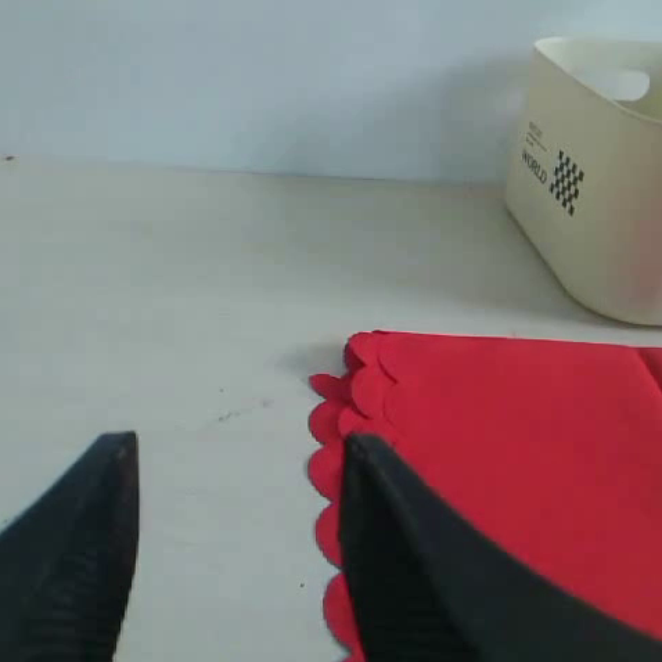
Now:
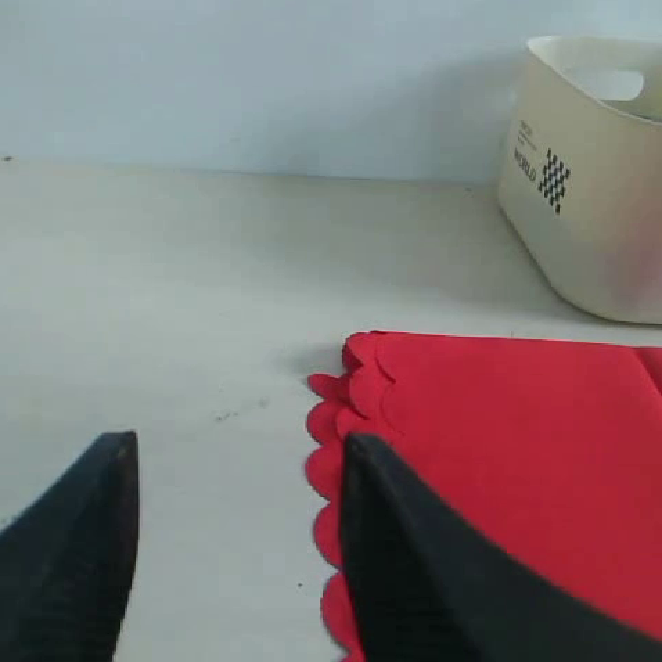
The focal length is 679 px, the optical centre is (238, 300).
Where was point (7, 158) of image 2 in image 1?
[9, 157]
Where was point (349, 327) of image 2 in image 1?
[352, 328]
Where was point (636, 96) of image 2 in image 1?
[641, 97]
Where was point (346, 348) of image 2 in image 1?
[348, 348]
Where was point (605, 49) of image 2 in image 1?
[614, 49]
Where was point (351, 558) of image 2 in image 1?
on the gripper
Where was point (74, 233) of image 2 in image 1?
[76, 233]
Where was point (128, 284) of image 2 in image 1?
[131, 284]
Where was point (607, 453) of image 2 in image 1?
[620, 458]
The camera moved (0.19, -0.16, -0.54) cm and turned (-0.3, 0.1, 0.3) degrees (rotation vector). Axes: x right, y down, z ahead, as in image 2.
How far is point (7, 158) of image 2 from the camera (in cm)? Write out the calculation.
Same point in image 1: (9, 157)
Lens distortion: small
Corrected for the turn = (9, 157) rotated by (0.3, -0.1, -0.3) degrees = (7, 154)
Disparity in y = 154 - 158 = -4 px, too small to triangulate
Depth by eye ~ 52.9 cm
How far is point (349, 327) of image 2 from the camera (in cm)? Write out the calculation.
Same point in image 1: (352, 328)
Lens distortion: small
Corrected for the turn = (352, 328) rotated by (0.3, -0.1, -0.3) degrees = (351, 324)
Disparity in y = 324 - 327 = -3 px, too small to triangulate
Depth by eye ~ 35.2 cm
